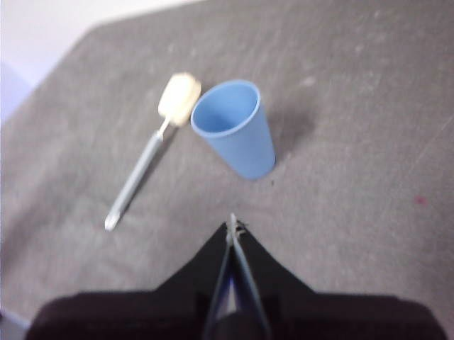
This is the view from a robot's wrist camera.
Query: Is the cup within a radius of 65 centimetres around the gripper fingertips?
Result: Yes.
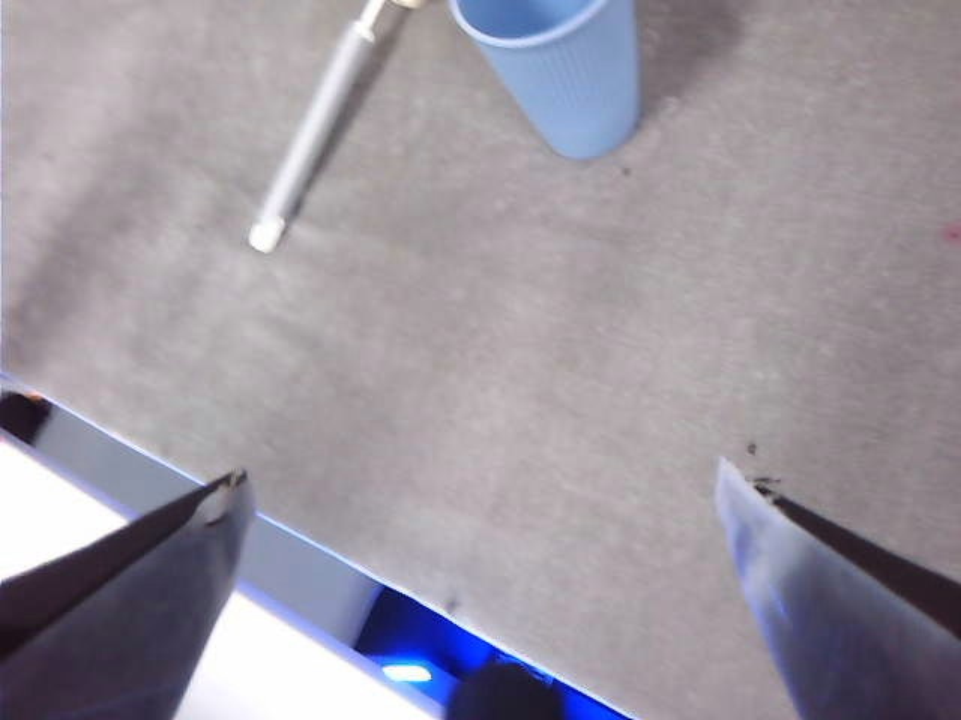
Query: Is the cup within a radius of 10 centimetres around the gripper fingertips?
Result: No.
